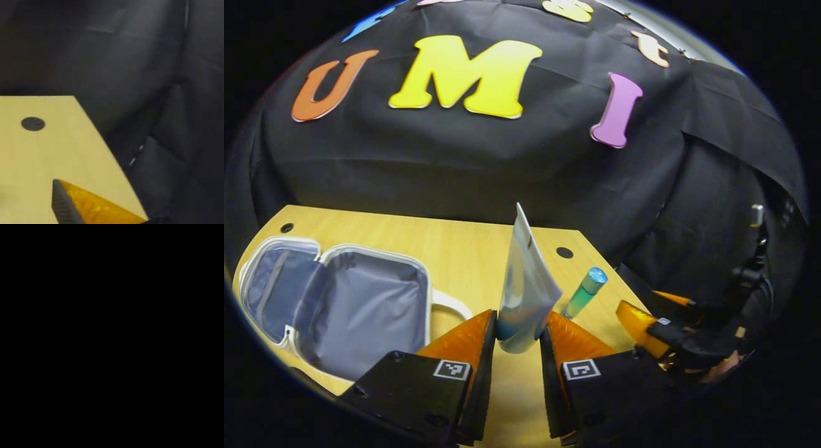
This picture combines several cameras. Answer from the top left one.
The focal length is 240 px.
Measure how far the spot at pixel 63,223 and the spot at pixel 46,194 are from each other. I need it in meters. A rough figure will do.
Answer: ~0.27 meters
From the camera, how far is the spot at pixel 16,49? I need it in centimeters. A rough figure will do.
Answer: ~63 centimeters
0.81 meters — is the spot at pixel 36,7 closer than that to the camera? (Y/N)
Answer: Y
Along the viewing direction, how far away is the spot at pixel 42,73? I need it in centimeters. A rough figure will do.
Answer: ~70 centimeters
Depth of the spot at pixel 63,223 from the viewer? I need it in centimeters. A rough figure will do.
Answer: ~13 centimeters
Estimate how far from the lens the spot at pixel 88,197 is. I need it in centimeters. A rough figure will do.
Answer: ~13 centimeters
